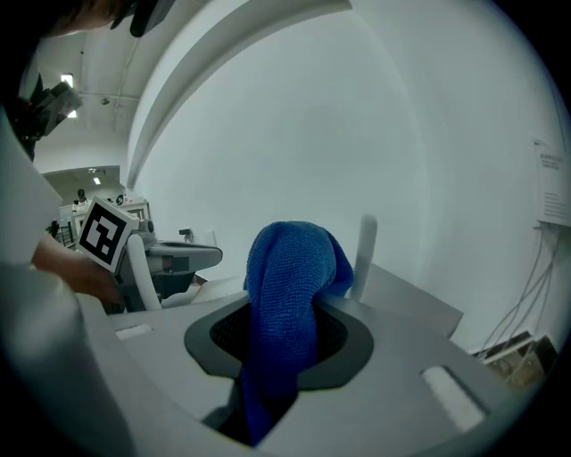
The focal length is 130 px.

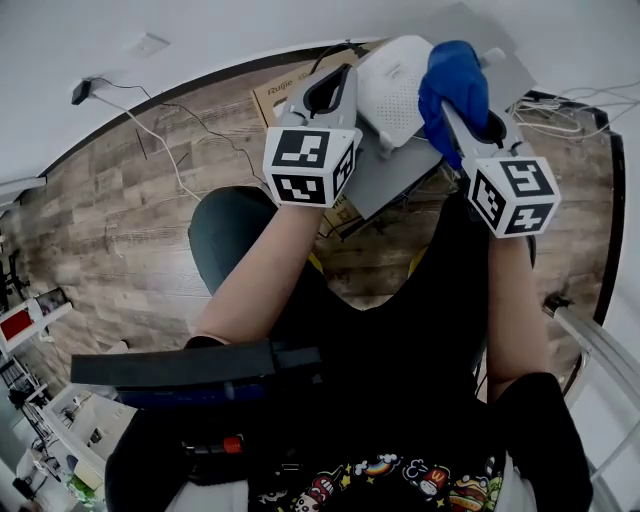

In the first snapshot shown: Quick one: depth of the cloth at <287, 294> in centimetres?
7.5 centimeters

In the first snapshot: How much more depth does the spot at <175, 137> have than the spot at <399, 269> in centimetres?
41.5 centimeters

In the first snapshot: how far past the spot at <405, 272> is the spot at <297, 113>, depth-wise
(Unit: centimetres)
4.7 centimeters

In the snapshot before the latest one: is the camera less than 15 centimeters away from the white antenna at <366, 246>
nope

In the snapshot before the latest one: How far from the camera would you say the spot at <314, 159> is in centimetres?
35.1 centimeters

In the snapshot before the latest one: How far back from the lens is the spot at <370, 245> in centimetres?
32.8 centimeters

